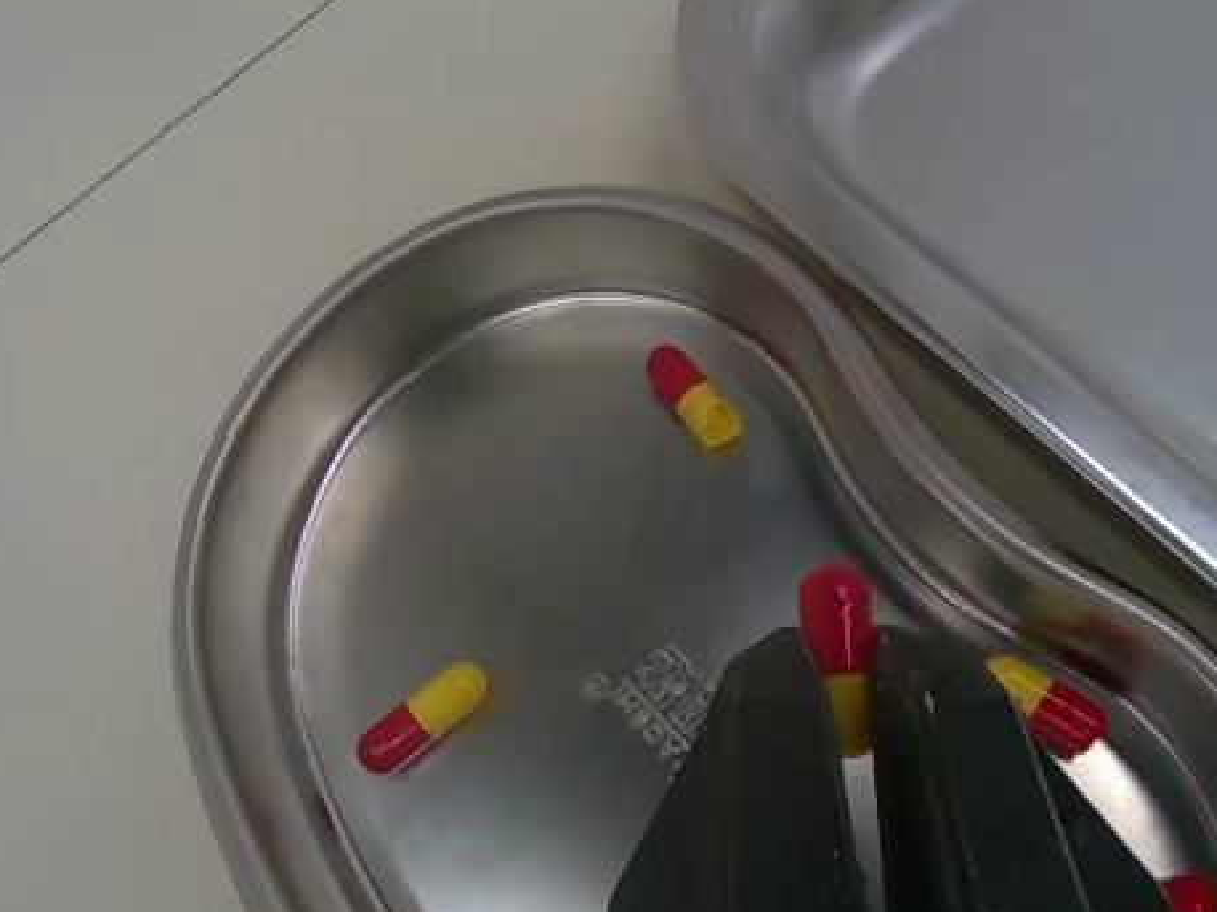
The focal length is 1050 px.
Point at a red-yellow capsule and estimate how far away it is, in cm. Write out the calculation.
Position in the image: (405, 735)
Edges: (363, 765), (482, 672)
Size in pixels = sqrt((482 - 363)^2 + (765 - 672)^2) = 151 px
Real size: about 2.3 cm
Depth = focal length * real size / size in pixels = 1050 * 2.3 / 151 = 16.0 cm
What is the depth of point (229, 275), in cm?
20.1
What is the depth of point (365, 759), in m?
0.160
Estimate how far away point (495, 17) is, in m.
0.215
